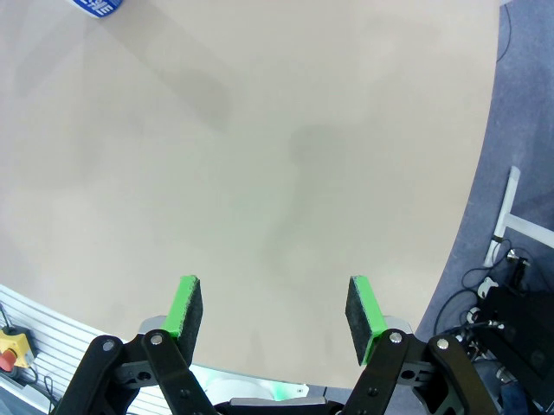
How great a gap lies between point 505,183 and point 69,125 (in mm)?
1541

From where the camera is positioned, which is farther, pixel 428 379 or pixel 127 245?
pixel 127 245

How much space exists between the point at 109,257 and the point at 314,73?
301 mm

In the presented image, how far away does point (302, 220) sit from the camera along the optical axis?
12.67 inches

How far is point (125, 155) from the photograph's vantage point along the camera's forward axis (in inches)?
11.75

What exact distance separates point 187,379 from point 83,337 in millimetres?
577

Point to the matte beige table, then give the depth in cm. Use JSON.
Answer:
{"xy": [286, 156], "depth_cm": 30.6}

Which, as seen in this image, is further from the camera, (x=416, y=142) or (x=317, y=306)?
(x=317, y=306)

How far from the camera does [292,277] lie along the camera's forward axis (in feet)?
1.100

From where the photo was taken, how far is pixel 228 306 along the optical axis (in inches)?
13.38

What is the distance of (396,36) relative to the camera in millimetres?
282

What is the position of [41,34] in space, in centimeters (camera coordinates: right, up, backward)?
(-29.6, 22.5, -25.9)

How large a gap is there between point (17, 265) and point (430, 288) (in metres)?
0.550

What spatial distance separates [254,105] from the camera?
0.294 meters

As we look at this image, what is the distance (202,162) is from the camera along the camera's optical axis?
0.304 m

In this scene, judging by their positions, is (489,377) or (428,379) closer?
(428,379)

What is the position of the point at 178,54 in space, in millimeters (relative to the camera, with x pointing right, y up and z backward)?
(-101, 163, -279)

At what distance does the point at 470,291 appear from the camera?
1.266 metres
